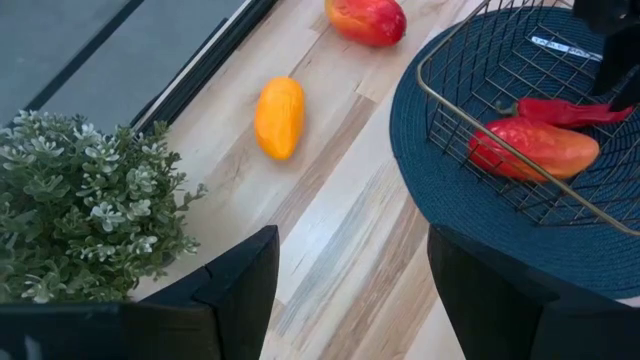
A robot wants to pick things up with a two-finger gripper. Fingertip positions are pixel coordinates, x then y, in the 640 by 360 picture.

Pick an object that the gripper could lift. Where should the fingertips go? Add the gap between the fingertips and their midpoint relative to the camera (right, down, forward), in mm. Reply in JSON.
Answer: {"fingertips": [[251, 123], [312, 122]], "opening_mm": 79, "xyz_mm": [-52, -76, 410]}

